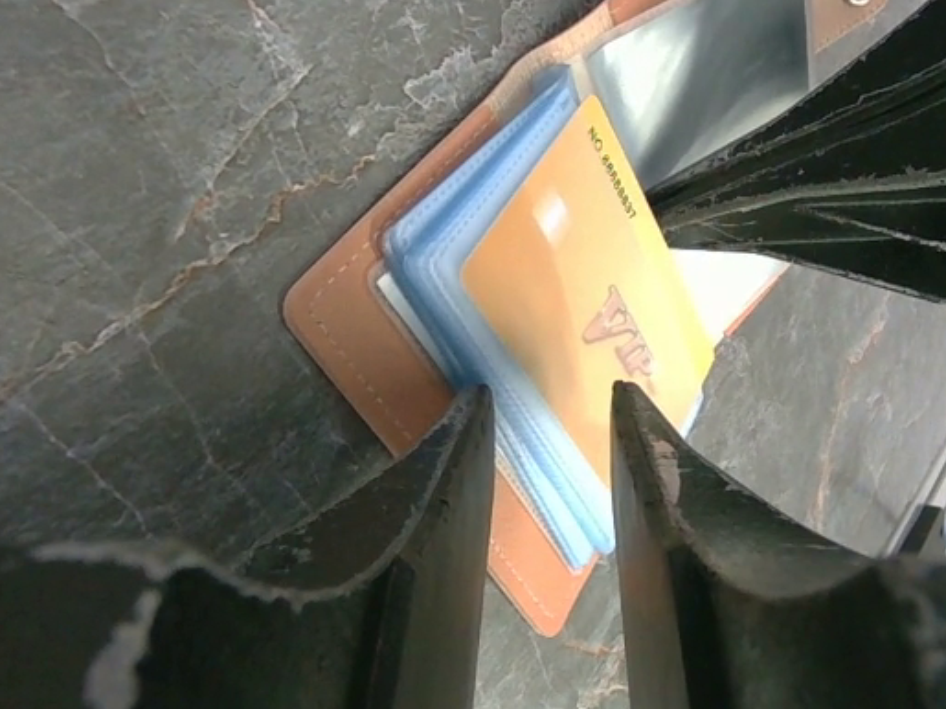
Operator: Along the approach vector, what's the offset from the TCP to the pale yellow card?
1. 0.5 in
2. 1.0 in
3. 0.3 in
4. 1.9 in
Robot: 2
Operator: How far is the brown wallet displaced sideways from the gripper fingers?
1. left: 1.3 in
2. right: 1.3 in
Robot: 1
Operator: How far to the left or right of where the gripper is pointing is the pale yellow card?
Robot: right: 0.2 in
